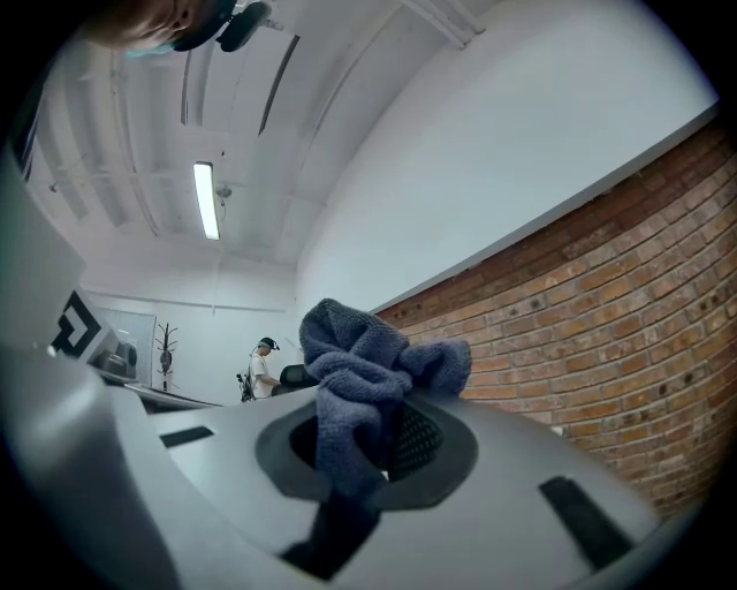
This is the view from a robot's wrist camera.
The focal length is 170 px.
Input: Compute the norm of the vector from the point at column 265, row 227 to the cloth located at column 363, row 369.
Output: 3.07 metres
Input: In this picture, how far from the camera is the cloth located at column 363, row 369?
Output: 0.08 metres
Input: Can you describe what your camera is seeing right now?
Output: A wide-angle view shows a bluish-grey cloth poking out of a dark-rimmed opening in a pale surface, with a brick and white wall, a lit ceiling light and a person in a cap in the background.
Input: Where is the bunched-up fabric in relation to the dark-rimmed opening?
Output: Partly in it, sticking out the top
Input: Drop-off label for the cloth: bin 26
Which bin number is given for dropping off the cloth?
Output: The cloth should go in bin 26.
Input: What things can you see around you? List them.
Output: Cloth, dark-rimmed opening, brick wall, ceiling light, person in a cap, coat stand
